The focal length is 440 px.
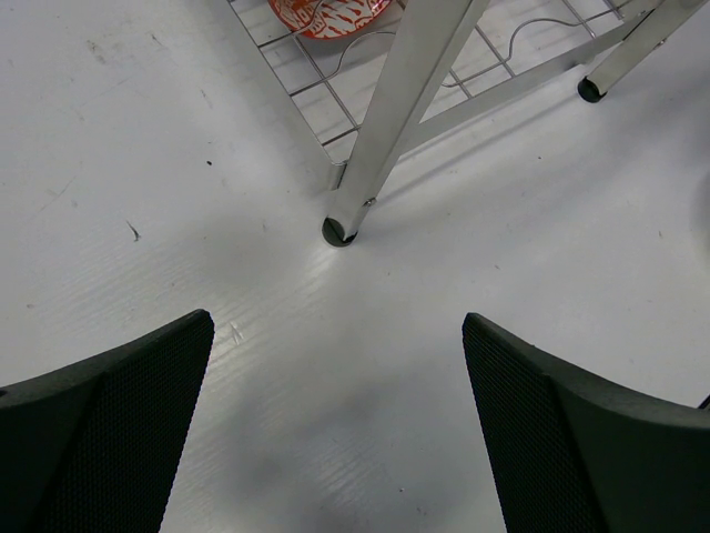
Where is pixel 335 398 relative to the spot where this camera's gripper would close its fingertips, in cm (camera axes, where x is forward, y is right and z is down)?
(11.6, -0.5, 6.1)

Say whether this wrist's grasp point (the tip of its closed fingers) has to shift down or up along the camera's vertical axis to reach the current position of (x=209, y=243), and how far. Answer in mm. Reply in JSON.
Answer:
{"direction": "up", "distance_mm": 34}

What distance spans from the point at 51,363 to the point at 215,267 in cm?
10.4

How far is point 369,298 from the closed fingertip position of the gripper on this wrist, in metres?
0.14

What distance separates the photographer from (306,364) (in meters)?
0.27

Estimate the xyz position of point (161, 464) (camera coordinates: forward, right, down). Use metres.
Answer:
(0.111, -0.050, 0.051)

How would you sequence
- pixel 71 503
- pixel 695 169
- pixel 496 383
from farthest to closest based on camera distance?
pixel 695 169 → pixel 496 383 → pixel 71 503

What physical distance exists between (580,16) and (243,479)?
46.5cm

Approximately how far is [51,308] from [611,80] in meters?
0.43

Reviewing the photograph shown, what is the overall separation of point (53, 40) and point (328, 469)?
333 mm

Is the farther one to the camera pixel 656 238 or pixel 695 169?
pixel 695 169

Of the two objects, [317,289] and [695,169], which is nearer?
[317,289]

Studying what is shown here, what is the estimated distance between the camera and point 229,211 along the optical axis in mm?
282

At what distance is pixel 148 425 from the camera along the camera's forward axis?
104mm

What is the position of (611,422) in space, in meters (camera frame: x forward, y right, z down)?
(0.066, 0.040, 0.024)

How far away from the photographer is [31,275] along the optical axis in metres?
0.25

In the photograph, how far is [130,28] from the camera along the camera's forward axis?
0.30 meters

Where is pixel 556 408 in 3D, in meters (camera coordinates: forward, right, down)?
(0.084, 0.040, 0.027)

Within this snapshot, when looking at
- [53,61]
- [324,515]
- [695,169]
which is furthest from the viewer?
[695,169]

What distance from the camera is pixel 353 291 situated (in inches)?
11.18

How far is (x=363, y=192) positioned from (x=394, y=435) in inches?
5.87

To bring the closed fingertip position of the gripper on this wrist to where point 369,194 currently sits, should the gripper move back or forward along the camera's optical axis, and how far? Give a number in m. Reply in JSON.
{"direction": "forward", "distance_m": 0.074}

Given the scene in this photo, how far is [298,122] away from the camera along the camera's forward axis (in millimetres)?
308

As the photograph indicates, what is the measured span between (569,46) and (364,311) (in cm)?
30.5

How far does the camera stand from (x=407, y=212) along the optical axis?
30.7cm

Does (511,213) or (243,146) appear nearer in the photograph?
(243,146)

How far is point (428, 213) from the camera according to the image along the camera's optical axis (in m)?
0.31
